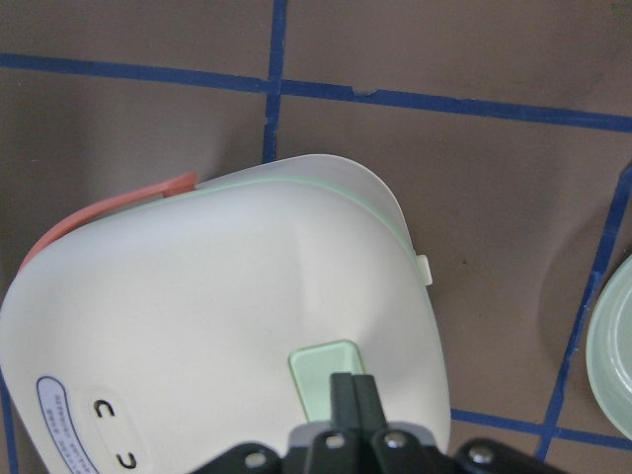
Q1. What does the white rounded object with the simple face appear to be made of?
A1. It appears to be made of plastic.

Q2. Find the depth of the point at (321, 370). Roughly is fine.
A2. about 164 millimeters

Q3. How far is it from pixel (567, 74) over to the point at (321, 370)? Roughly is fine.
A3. about 251 millimeters

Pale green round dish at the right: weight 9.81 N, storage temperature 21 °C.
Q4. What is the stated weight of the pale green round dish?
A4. The stated weight of the dish is 9.81 N.

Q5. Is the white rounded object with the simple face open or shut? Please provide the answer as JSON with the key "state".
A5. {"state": "shut"}

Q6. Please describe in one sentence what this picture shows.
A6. A white rounded object with a simple face and a coral-coloured handle rests on a brown surface marked with blue lines, with part of a pale green round dish at the right and a dark gripper at the bottom.

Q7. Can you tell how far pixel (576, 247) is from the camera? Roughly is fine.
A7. about 319 millimeters

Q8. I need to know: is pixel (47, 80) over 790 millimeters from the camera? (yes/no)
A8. no

